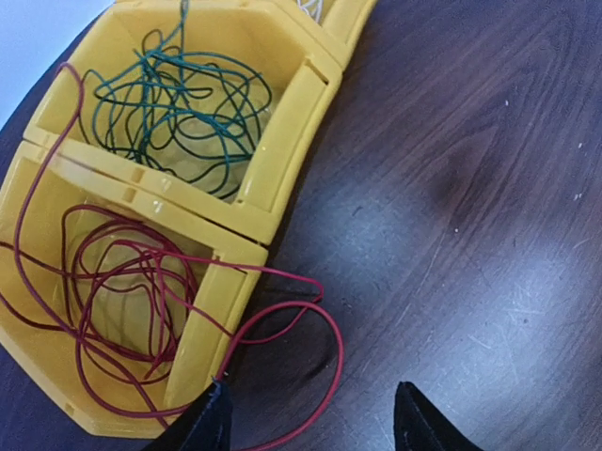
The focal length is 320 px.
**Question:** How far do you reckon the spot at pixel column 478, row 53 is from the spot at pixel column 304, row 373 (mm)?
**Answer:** It comes to 280 mm.

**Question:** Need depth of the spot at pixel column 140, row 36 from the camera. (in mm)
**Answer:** The camera is 189 mm from the spot at pixel column 140, row 36.

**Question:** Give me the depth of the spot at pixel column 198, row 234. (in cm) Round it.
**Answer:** Around 14 cm.

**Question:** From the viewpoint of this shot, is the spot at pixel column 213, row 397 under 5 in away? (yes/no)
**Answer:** yes

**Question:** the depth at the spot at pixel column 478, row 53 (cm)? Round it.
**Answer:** The spot at pixel column 478, row 53 sits about 21 cm away.

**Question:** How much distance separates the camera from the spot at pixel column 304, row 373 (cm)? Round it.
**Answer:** Around 18 cm.

